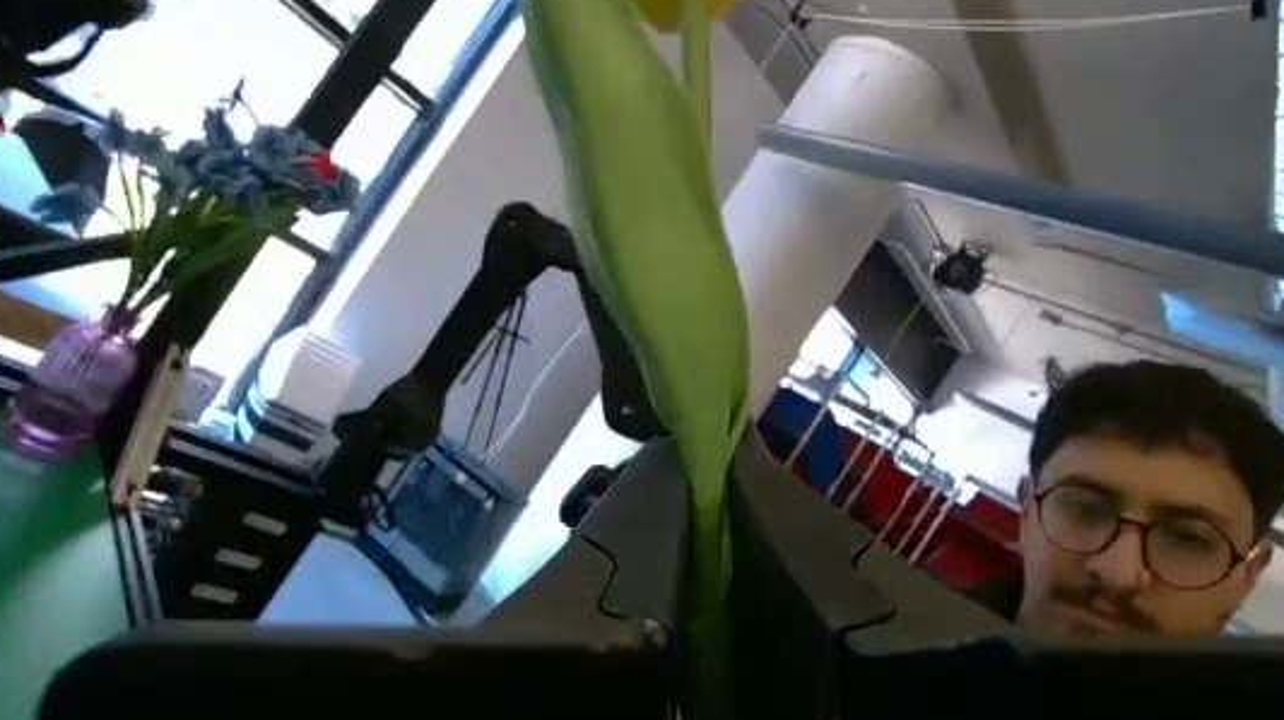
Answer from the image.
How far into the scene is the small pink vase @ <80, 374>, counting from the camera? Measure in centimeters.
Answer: Approximately 63.9cm
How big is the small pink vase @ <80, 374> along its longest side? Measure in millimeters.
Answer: Approximately 129mm
